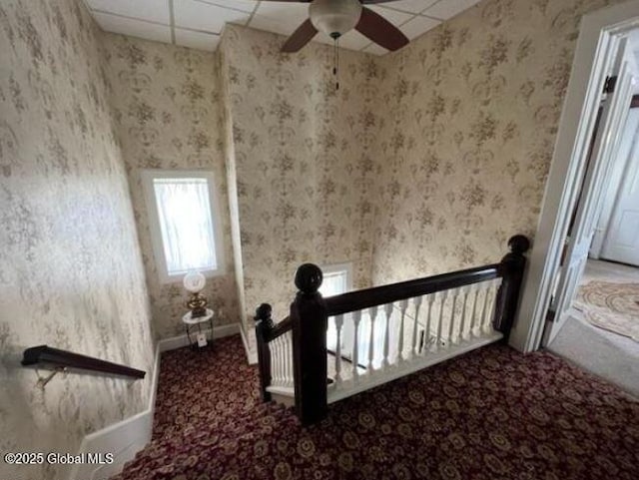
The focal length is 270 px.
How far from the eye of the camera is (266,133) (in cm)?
272

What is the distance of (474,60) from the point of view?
2115 millimetres

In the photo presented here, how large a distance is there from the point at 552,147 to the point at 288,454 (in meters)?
2.28

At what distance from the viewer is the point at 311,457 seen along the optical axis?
1.26 m

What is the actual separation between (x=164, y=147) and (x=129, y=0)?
123cm

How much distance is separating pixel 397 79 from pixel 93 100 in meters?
2.72

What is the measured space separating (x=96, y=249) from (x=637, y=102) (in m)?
6.77

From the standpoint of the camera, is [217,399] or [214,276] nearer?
[217,399]

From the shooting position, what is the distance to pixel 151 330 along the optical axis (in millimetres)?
3082

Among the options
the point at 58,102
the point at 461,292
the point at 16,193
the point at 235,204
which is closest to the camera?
the point at 16,193

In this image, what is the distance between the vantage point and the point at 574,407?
154cm

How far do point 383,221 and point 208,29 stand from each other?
102 inches

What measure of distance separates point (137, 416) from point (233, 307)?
1.76 meters

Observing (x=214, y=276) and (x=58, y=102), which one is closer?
(x=58, y=102)

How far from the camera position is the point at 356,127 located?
3.16 meters

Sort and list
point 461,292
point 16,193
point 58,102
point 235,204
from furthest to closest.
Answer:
1. point 235,204
2. point 461,292
3. point 58,102
4. point 16,193

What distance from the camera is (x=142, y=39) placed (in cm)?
262

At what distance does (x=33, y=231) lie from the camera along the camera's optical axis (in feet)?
3.31

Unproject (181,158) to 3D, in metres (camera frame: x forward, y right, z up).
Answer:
(3.01, -1.53, 0.90)

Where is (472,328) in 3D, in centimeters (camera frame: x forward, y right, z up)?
(198, 111, -64)

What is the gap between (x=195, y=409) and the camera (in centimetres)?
264

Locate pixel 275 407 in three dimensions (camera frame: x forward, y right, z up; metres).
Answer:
(1.63, -0.26, -1.00)
